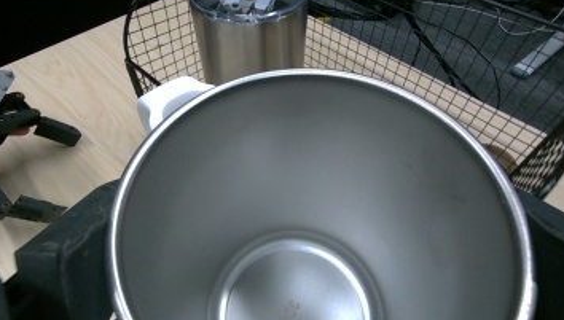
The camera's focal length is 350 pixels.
(1) How far into the scene is the point at (2, 74), counting from the camera (centimeters)?
Solution: From where the picture was taken, the point at (2, 74) is about 27.6 cm away.
(2) Find a tumbler. Give the pixel, then the depth in centimeters. (Use "NOT_FOUND" if it's out of view.)
Solution: (249, 24), 22.7 cm
(3) Estimate how far the point at (273, 53) lies from the point at (102, 61) in the physical scene. Give it in centimeters.
Solution: The vector from the point at (102, 61) to the point at (273, 53) has a length of 33.7 cm.
